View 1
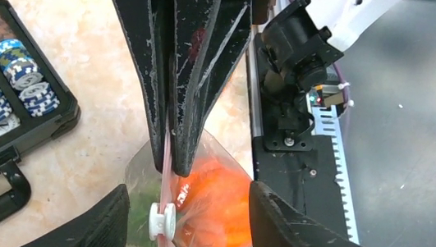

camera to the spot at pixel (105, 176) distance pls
0.443 m.
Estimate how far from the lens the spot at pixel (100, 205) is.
0.112 m.
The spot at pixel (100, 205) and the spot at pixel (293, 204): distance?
0.393 m.
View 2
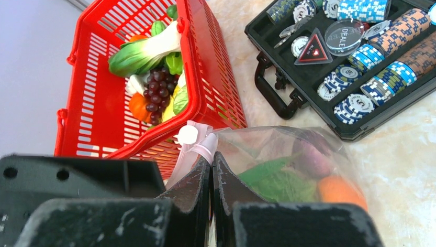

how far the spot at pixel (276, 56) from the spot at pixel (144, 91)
0.306 m.
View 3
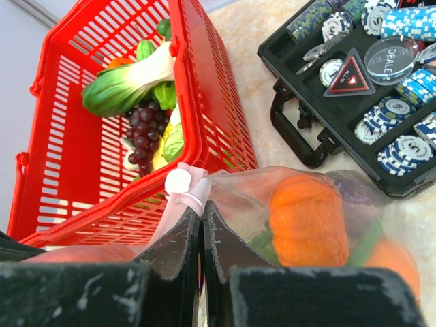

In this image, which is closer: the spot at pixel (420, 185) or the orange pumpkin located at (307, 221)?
The orange pumpkin located at (307, 221).
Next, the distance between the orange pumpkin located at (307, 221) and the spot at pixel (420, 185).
0.199 m.
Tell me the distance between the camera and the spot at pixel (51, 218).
0.427 m.
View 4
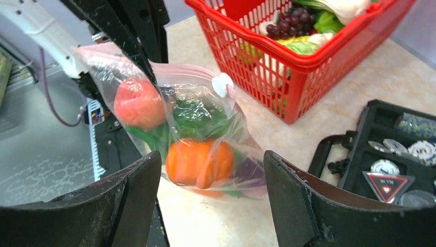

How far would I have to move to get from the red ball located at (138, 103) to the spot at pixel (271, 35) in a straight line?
0.413 m.
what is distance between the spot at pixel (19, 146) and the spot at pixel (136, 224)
0.737 m.
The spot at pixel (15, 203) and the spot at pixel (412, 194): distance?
0.813 m.
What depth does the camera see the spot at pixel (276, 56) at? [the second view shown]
0.442 m.
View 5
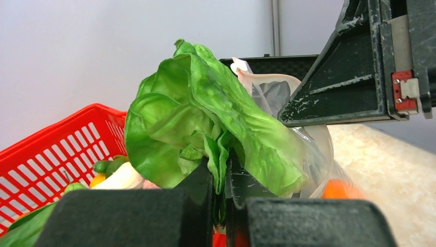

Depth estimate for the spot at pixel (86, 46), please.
0.549 m.
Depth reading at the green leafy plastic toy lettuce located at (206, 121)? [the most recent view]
0.126 m.
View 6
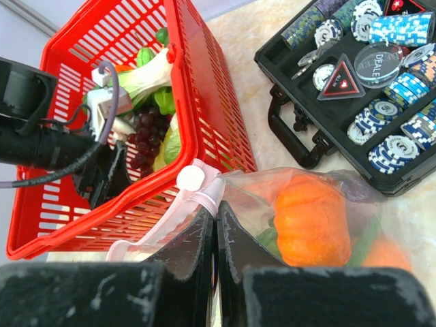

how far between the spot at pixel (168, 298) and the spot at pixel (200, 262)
0.040 m.
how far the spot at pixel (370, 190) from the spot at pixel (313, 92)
0.175 m.
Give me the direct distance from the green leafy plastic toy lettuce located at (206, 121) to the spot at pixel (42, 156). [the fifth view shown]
0.470 m.
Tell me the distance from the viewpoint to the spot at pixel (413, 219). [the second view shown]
0.302 m.
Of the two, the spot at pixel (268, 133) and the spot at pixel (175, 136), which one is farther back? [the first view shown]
The spot at pixel (268, 133).
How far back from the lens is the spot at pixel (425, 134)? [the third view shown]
0.316 m.
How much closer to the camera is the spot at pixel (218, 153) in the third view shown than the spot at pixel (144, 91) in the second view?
0.222 m.
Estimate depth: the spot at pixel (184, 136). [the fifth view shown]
0.133 m.
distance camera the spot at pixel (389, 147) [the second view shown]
0.342 m.
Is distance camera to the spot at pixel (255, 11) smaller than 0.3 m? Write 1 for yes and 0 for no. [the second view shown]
0
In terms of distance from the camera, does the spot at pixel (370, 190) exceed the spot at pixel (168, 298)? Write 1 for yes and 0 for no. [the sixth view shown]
1
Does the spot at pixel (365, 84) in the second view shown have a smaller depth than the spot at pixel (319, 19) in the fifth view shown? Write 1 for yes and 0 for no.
1
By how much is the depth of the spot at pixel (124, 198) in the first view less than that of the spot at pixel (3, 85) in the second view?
0.520 m.
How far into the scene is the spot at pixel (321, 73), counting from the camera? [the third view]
0.427 m.
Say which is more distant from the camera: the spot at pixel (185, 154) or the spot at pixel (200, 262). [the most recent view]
The spot at pixel (185, 154).
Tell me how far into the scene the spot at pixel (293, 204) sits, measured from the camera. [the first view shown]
0.472 m.
